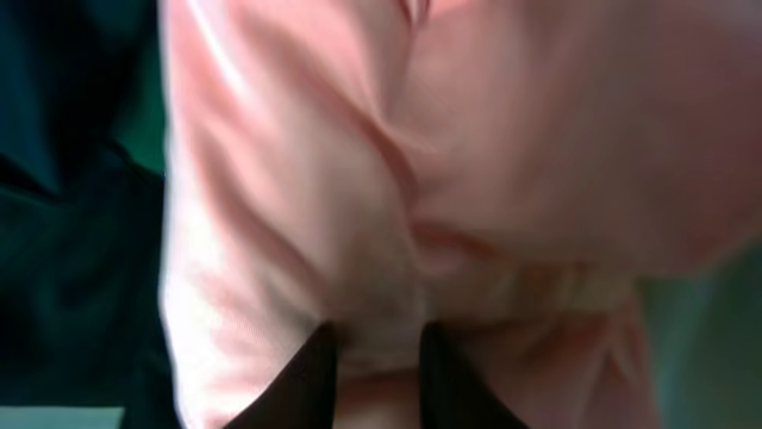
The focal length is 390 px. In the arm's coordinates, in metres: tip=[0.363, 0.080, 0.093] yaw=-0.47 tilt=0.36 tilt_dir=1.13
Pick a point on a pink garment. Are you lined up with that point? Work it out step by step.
Pink garment: at (478, 155)
Spot straight below the gripper: (376, 348)
Offset right in the image ≈ 0.023 m
Offset up in the image ≈ 0.048 m
Image right, in the arm's axes = (cos(yaw), sin(yaw)) = (cos(-0.47), sin(-0.47)) = (0.892, -0.453)
Image up, in the arm's axes = (-sin(yaw), cos(yaw)) = (0.453, 0.892)
Move = offset right × image right + offset up × image up = 0.023 × (0.892, -0.453) + 0.048 × (0.453, 0.892) = (0.042, 0.032) m
New position = tip + move = (0.363, 0.080) + (0.042, 0.032) = (0.405, 0.112) m
Distance to move = √(0.042² + 0.032²) = 0.053 m
Lined up (within 0.02 m)? 0.053 ≥ 0.02, so no
